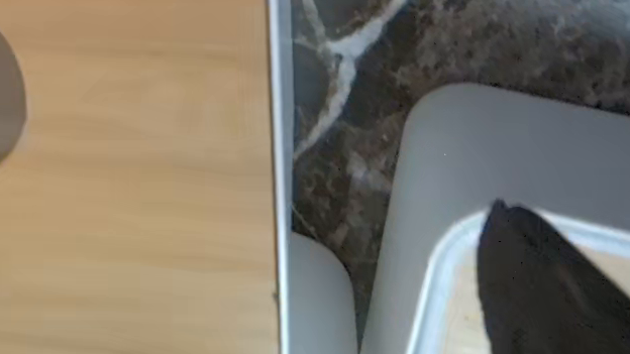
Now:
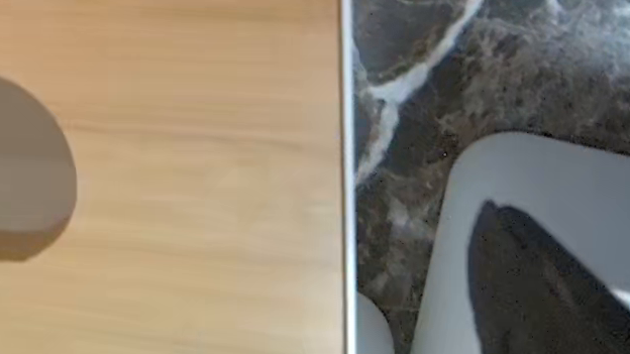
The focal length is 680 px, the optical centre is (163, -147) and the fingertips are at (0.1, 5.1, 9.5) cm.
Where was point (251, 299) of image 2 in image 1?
[187, 206]
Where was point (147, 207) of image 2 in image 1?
[90, 121]
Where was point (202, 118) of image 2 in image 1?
[141, 34]
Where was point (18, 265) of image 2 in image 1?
out of view
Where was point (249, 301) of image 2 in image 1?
[185, 208]
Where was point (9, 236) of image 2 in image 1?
out of view
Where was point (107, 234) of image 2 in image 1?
[53, 149]
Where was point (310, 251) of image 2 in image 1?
[240, 158]
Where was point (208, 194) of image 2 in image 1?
[146, 106]
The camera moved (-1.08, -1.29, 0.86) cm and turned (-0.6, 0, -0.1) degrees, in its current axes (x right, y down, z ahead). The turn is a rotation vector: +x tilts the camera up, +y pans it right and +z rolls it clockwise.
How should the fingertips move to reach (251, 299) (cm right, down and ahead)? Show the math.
Match in image 1: (187, 206)
Lens distortion: small
Corrected for the turn = (187, 206) rotated by (0.6, 0, 0.1) degrees = (186, 197)
Disparity in y = 197 - 299 = -102 px
Pixels from centre = 197 - (-147) = 344 px
Depth = (focal length · move down - pixels from centre · move ahead) / disparity = (680 · (-1.29) - 344 · 0.86) / (-102) = (-877.2 - 295.84) / (-102) = -1173.04 / (-102) = 11.5 cm
Right of the camera ≈ 1.5 cm
Down from the camera ≈ 7.0 cm
Offset = (right, down, depth) - fingertips = (1.5, 7.0, 11.5) - (0.1, 5.1, 9.5) = (1.4, 1.9, 2.0) cm
Would closing now pinch that exact spot? no
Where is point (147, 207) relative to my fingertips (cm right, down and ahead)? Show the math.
Match in image 1: (90, 121)
Lens distortion: small
Corrected for the turn = (90, 121) rotated by (0.6, 0, 0.1) degrees = (90, 113)
Disparity in y = 113 - 207 = -94 px
Pixels from centre = 113 - (-147) = 260 px
Depth = (focal length · move down - pixels from centre · move ahead) / disparity = (680 · (-1.29) - 260 · 0.86) / (-94) = (-877.2 - 223.6) / (-94) = -1100.8 / (-94) = 11.7 cm
Right of the camera ≈ -0.3 cm
Down from the camera ≈ 5.7 cm
Offset = (right, down, depth) - fingertips = (-0.3, 5.7, 11.7) - (0.1, 5.1, 9.5) = (-0.4, 0.6, 2.2) cm
Would closing now pinch that exact spot? no
